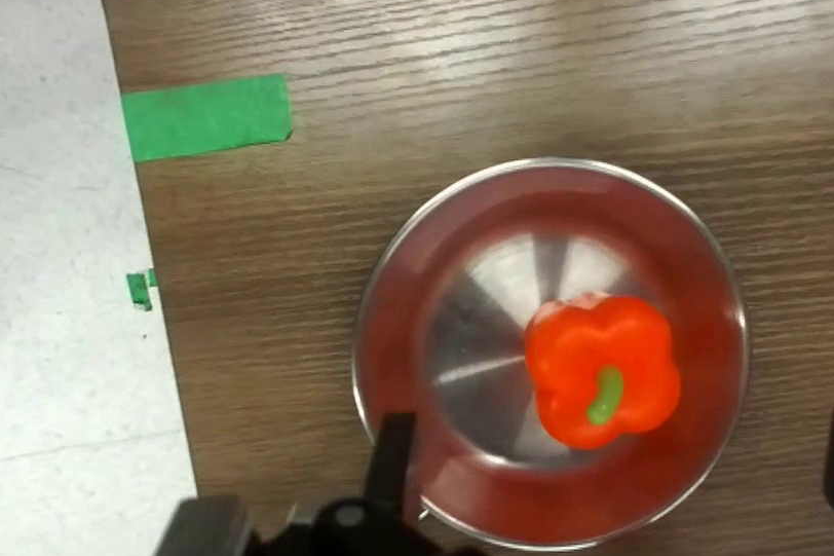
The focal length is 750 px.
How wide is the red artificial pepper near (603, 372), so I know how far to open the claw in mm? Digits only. 44
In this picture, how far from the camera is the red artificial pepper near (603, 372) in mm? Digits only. 232
